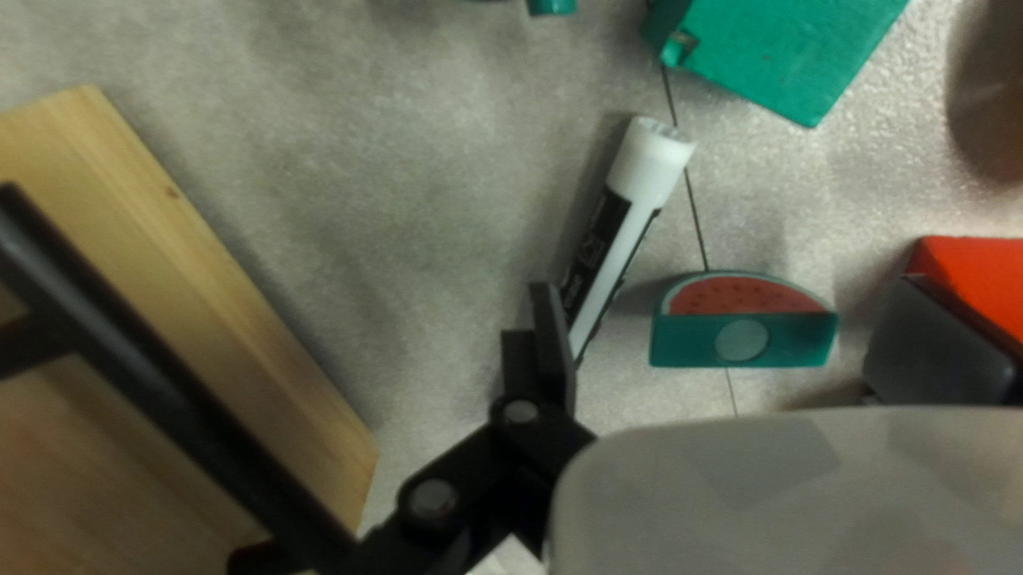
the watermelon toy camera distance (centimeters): 16.9
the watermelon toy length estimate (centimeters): 5.2
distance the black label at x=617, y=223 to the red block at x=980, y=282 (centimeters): 10.4
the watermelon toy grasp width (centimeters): 2.9
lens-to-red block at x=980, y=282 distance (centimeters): 16.2
